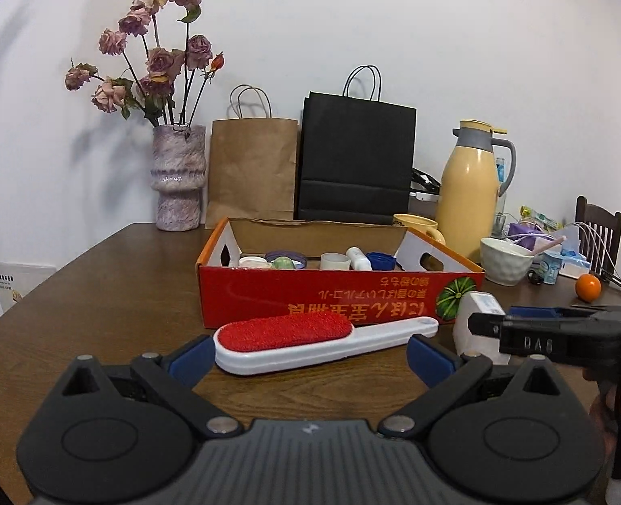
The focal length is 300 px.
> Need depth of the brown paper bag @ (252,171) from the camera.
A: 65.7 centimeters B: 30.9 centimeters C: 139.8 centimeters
A: 65.7 centimeters
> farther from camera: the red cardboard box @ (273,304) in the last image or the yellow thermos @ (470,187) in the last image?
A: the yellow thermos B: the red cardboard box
A: the yellow thermos
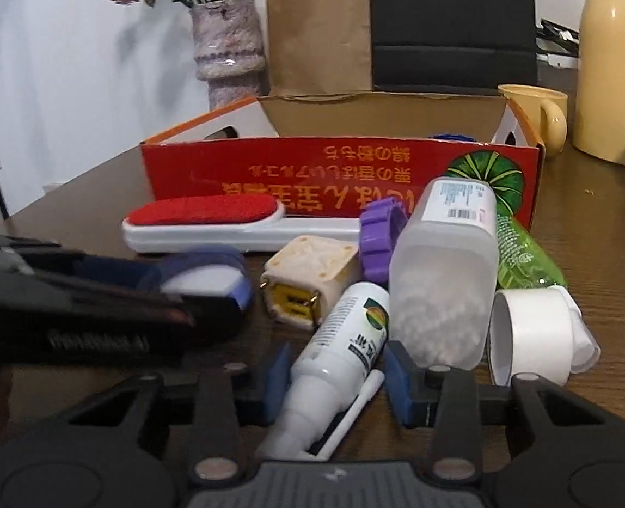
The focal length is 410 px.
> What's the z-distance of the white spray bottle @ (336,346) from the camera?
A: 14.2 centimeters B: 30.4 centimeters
A: 14.2 centimeters
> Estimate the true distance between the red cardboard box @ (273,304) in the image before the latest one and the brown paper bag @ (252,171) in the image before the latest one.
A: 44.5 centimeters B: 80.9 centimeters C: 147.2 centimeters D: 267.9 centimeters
A: 44.5 centimeters
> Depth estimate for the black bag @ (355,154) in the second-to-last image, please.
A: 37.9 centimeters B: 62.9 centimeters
B: 62.9 centimeters
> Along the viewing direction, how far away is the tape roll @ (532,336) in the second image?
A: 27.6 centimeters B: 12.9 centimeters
B: 12.9 centimeters
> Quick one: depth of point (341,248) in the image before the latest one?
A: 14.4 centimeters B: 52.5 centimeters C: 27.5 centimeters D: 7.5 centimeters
B: 52.5 centimeters
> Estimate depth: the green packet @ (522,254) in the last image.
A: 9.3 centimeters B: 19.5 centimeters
B: 19.5 centimeters
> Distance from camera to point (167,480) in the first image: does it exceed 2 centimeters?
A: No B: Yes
B: Yes
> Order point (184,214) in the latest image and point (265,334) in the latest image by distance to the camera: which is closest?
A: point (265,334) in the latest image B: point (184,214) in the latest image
A: point (265,334) in the latest image
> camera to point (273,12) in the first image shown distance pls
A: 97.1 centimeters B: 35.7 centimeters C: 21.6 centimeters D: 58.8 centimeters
D: 58.8 centimeters
